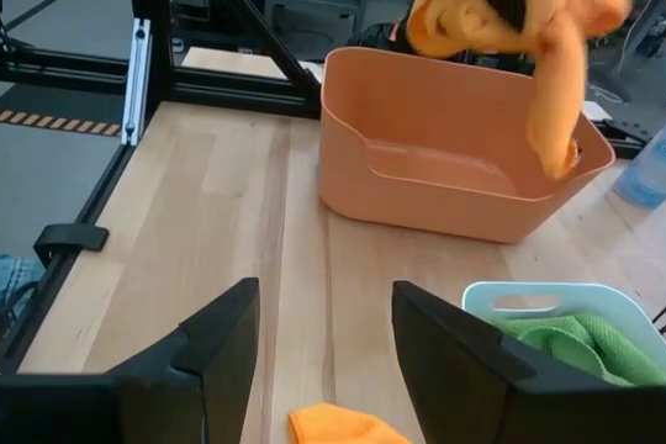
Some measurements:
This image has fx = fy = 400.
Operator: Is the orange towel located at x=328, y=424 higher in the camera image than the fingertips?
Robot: No.
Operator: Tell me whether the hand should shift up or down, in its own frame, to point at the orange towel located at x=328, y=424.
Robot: Down.
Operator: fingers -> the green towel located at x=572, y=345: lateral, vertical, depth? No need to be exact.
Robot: 163 millimetres right, 101 millimetres down, 108 millimetres forward.
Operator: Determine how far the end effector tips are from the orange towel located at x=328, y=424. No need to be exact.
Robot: 186 millimetres.
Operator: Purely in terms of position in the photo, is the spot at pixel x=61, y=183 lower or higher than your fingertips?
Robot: Higher.
